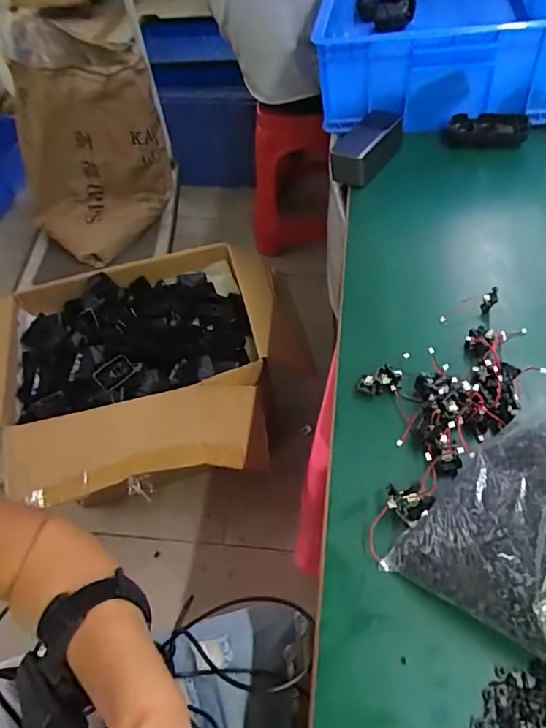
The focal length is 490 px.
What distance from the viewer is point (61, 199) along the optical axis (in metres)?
1.59

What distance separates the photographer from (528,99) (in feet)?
2.27

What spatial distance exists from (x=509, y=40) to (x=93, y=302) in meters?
0.92

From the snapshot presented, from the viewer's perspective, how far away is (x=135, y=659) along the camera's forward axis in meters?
0.29

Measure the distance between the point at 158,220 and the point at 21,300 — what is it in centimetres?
63.2

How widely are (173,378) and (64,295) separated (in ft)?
1.19

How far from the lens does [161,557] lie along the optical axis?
114.9 centimetres

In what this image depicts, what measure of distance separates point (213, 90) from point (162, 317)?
3.683ft

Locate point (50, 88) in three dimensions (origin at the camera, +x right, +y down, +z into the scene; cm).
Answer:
(-55.2, -68.5, 122.5)

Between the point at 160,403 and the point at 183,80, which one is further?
the point at 183,80

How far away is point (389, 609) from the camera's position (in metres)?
0.37

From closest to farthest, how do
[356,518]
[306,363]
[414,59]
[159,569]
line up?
[356,518] < [414,59] < [159,569] < [306,363]

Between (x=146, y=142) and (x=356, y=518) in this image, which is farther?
(x=146, y=142)

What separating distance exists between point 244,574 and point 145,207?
113.8 centimetres

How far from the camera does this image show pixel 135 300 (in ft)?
3.79

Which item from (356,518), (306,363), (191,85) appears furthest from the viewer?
(191,85)

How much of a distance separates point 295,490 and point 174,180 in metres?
1.17

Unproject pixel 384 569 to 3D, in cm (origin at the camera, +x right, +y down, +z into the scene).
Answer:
(8.6, 15.9, 38.0)

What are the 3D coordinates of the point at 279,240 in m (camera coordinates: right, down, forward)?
(0.023, -0.435, 1.706)

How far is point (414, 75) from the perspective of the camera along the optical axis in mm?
683

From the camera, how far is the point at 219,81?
67.99 inches

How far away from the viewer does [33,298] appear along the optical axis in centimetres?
113.7

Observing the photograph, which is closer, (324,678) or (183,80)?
(324,678)
